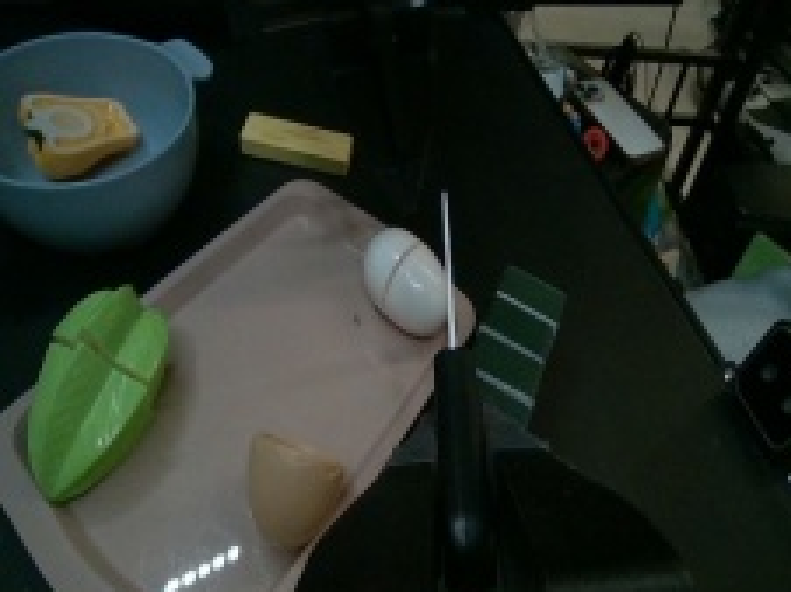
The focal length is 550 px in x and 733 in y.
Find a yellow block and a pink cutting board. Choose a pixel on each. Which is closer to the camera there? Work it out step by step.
Yellow block: pixel (302, 141), depth ≈ 44.8 cm
Pink cutting board: pixel (211, 590), depth ≈ 26.4 cm
Depths: 26.4 < 44.8
Closer: pink cutting board
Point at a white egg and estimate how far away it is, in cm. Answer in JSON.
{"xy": [414, 274], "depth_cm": 34.6}
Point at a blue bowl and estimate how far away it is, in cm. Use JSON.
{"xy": [106, 208], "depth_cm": 32.8}
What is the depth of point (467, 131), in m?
0.515
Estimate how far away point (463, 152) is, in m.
0.497
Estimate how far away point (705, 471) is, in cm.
35.7
